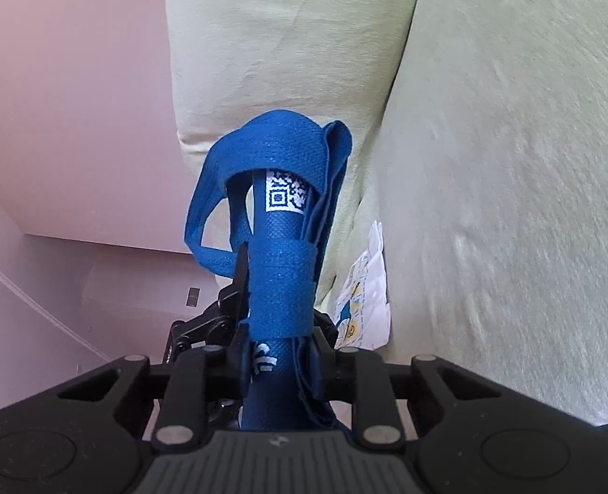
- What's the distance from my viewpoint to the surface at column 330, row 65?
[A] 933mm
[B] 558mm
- B
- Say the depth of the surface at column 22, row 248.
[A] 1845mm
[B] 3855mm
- A
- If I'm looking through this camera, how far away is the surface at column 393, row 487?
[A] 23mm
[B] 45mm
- B
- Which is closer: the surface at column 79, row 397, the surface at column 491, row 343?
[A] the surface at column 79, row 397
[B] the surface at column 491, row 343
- A
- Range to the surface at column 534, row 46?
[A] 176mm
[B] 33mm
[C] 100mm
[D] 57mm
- A
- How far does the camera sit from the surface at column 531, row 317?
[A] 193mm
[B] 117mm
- A
